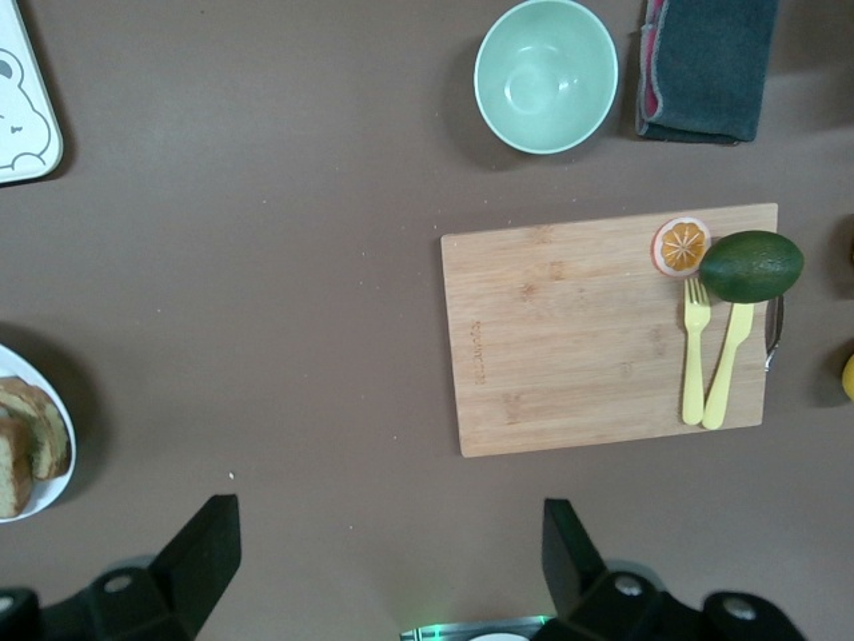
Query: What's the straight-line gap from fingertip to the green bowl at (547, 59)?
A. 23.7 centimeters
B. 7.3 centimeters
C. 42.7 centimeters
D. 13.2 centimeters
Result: C.
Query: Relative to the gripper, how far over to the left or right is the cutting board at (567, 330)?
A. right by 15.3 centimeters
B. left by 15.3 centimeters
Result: A.
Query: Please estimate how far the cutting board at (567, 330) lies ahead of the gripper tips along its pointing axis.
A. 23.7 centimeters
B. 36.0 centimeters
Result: B.
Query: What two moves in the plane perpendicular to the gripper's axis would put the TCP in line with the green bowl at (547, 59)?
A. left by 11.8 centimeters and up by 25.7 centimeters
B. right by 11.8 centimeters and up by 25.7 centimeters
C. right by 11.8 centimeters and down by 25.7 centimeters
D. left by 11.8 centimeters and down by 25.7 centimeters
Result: B.
